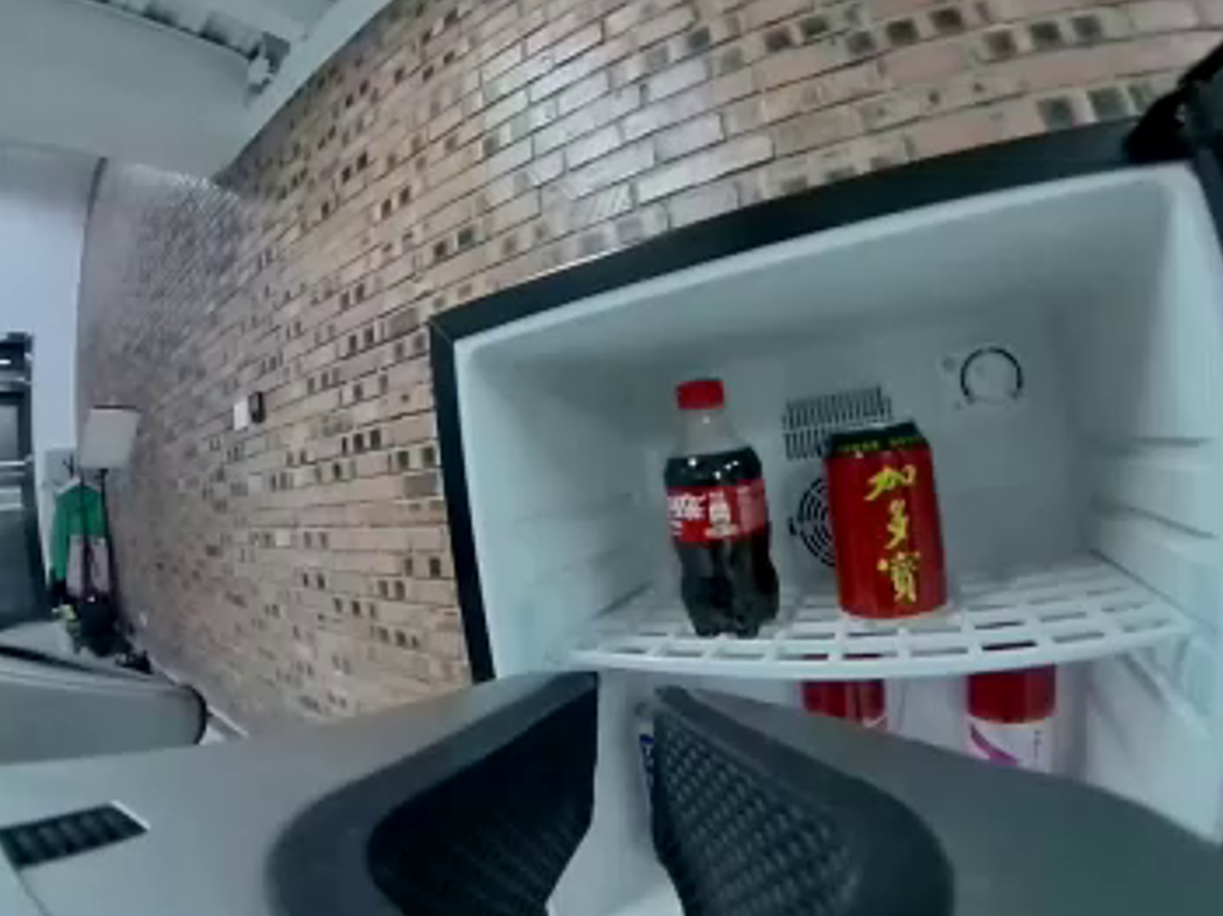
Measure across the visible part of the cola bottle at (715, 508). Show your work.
Physical span ≈ 5.8 cm
Opposite edges: (669, 514), (766, 502)
Apparent span = sqrt((766 - 669)^2 + (514 - 502)^2) = 98 px
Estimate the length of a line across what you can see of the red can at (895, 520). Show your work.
Physical span ≈ 5.9 cm
Opposite edges: (833, 528), (937, 516)
Apparent span = sqrt((937 - 833)^2 + (528 - 516)^2) = 105 px
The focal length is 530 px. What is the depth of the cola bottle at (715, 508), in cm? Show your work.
Depth = focal length * physical span / apparent span = 530 * 5.8 / 98 = 31.4 cm
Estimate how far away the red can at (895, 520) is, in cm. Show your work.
Depth = focal length * physical span / apparent span = 530 * 5.9 / 105 = 29.8 cm
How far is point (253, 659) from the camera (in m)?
1.64
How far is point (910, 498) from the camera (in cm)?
27.2
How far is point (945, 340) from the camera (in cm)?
37.0
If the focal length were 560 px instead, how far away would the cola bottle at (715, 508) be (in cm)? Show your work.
Depth = focal length * physical span / apparent span = 560 * 5.8 / 98 = 33.1 cm
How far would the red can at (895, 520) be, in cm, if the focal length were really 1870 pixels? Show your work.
Depth = focal length * physical span / apparent span = 1870 * 5.9 / 105 = 105.1 cm
